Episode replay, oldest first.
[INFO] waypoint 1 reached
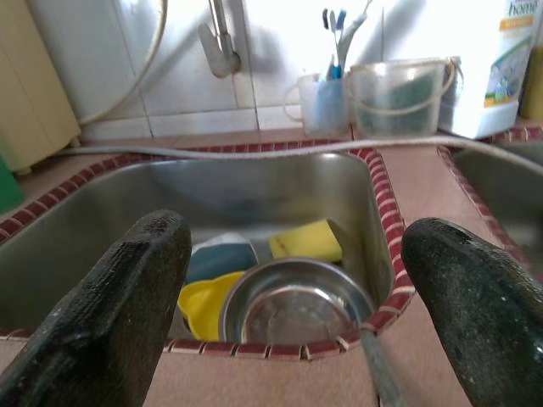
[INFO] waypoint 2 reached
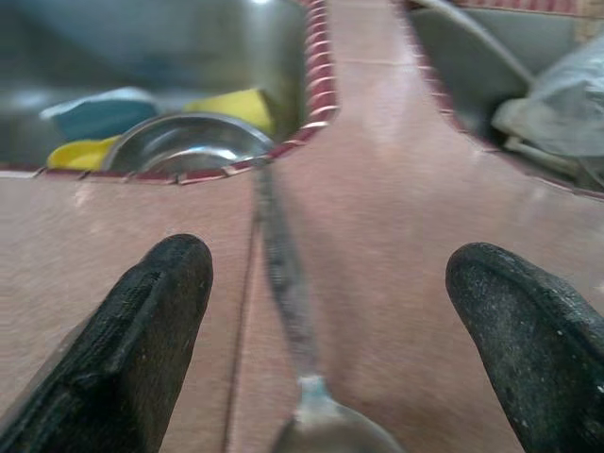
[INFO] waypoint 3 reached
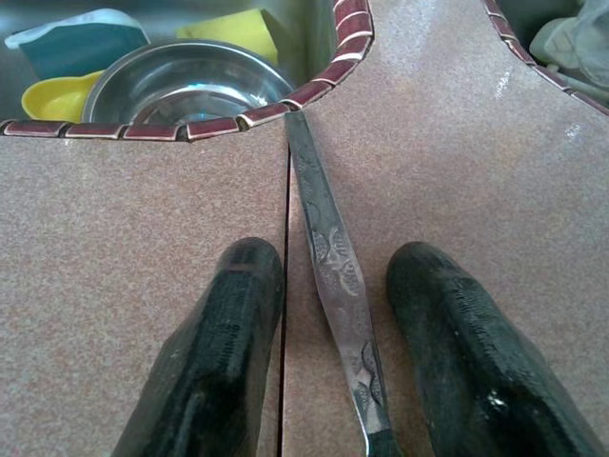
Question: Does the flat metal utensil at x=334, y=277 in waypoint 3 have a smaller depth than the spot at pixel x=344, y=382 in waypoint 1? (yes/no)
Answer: yes

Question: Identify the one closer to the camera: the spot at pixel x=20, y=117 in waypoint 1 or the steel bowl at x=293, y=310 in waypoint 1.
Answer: the steel bowl at x=293, y=310 in waypoint 1

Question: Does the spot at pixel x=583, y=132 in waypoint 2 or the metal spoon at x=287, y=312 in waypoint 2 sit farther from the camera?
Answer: the spot at pixel x=583, y=132 in waypoint 2

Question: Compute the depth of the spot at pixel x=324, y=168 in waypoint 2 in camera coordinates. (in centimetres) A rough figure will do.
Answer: around 17 centimetres

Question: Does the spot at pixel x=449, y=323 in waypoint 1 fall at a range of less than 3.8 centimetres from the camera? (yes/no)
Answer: no

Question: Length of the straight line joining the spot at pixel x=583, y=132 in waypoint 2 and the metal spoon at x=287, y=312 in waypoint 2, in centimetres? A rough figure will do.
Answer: around 40 centimetres

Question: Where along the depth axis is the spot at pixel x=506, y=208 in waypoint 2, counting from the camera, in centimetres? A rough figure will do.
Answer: around 16 centimetres

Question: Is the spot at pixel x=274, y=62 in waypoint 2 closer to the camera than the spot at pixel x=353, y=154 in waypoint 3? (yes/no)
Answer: no

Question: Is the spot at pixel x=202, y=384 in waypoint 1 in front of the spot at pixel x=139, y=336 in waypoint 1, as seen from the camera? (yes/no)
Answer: no

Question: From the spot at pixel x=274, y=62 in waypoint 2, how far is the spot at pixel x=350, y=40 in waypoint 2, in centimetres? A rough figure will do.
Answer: around 16 centimetres

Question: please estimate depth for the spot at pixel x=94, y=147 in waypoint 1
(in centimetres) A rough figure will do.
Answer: around 53 centimetres

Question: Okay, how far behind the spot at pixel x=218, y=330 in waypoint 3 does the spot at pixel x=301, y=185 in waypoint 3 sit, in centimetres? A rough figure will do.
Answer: around 5 centimetres

